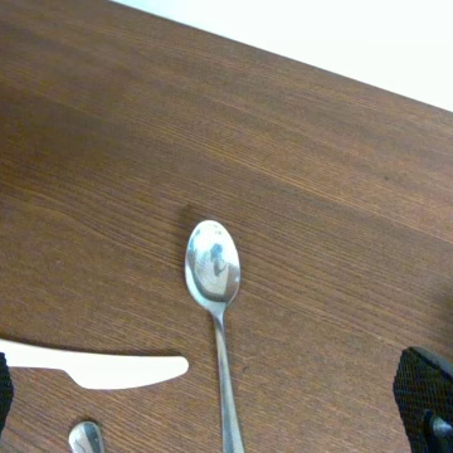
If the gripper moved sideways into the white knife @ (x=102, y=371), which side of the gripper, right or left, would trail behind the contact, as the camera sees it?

right

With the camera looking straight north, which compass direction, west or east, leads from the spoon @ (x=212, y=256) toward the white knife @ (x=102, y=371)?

west

